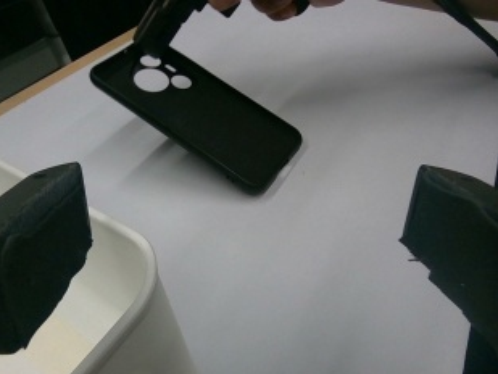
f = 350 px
[request] If you measured the case at pixel (x=203, y=121) with a tape, what would you get along its longest side? Use inches. Roughly is fine. Leave out the unit.
[reply] 6
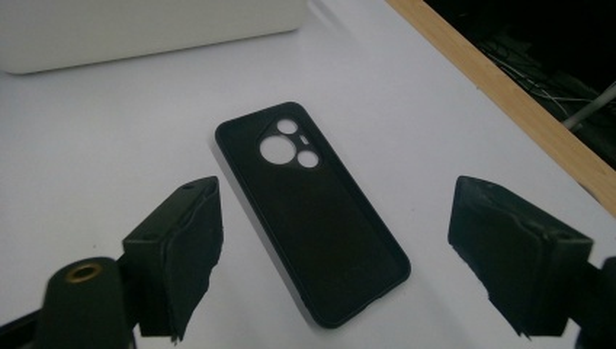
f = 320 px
[request] If you measured the phone case at pixel (x=308, y=211) with a tape, what would you get along its longest side? Use inches. Roughly is fine. Leave out the unit.
[reply] 7
